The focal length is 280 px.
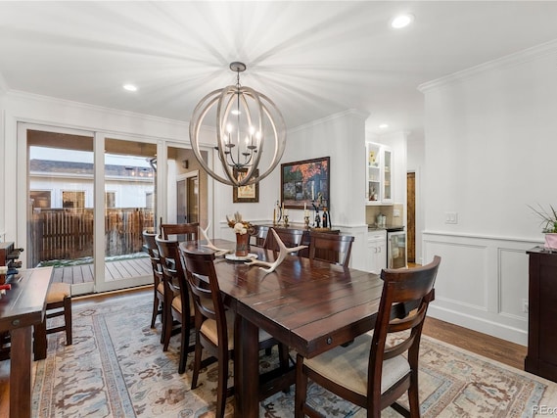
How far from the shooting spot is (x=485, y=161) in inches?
109

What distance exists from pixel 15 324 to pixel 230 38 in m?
2.32

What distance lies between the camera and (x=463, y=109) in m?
2.92

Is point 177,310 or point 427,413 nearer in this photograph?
point 427,413

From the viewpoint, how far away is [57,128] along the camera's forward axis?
3.78 m

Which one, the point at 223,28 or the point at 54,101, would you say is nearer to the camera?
the point at 223,28

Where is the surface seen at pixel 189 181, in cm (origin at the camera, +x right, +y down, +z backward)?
(-162, -50, -505)

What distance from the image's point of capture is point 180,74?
295 centimetres

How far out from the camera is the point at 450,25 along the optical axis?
2120mm

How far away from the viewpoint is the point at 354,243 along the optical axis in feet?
14.0

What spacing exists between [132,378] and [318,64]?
3.12 m

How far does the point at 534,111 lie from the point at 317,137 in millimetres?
2777

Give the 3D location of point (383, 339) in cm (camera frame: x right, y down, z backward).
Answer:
(44, 54, -114)

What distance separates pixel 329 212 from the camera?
443 cm

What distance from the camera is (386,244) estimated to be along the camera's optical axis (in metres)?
4.82

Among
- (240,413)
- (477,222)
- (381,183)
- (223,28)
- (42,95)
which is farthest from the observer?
(381,183)

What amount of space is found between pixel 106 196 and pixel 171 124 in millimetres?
1504

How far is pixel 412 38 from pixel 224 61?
1.67 meters

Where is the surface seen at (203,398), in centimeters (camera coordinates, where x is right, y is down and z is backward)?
(-50, 126, -183)

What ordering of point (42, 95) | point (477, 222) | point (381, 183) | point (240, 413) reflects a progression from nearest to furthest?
point (240, 413), point (477, 222), point (42, 95), point (381, 183)

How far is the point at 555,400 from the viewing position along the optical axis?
5.85 feet

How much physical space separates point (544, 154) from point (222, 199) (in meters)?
4.29

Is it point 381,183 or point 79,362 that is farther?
point 381,183
